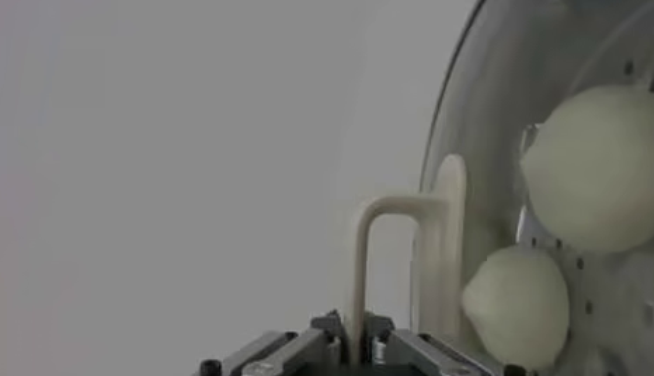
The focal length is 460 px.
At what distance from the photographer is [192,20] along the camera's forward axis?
20.33 inches

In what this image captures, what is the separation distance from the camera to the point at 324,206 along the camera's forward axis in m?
0.51

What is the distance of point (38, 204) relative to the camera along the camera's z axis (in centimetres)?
50.6

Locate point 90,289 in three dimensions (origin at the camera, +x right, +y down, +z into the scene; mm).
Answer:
(-258, 111, 501)

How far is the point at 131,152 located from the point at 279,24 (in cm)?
21.5

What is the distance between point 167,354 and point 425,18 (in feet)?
1.54

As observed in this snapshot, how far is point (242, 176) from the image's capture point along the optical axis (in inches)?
20.08

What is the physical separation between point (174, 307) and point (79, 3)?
0.35m

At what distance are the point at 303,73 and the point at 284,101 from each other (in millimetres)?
38

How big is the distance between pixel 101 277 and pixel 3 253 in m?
0.11

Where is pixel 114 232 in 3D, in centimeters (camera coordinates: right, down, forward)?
(-23.2, 4.9, 50.4)

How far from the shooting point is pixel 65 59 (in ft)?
1.69

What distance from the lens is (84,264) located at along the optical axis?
0.50 meters

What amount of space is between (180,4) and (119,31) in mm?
72

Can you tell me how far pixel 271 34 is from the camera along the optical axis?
0.52 m

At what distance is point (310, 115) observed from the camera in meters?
0.52

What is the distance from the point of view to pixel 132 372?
0.49 meters

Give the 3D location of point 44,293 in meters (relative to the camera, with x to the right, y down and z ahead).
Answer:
(-0.309, 0.116, 0.500)
